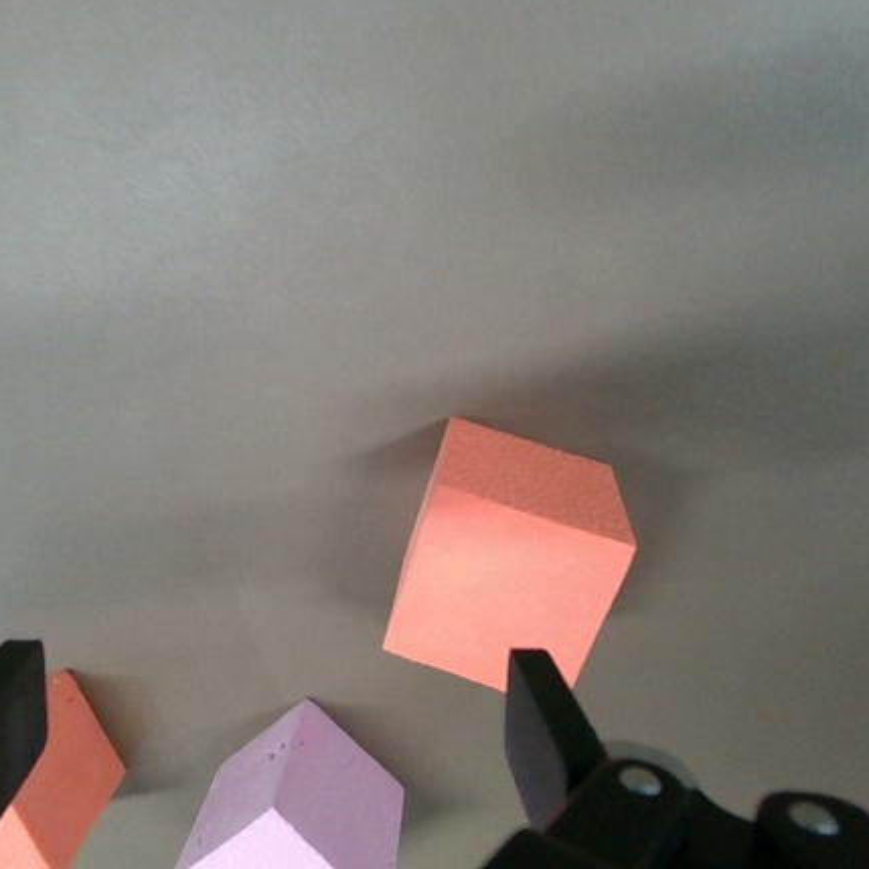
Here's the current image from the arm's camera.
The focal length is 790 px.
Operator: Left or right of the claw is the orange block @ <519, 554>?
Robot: right
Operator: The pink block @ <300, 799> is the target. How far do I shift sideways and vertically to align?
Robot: right: 0.1 cm, down: 10.0 cm
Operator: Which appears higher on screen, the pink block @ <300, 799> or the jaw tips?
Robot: the jaw tips
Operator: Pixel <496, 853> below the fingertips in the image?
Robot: yes
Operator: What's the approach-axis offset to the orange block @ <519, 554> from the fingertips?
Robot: 6.8 cm
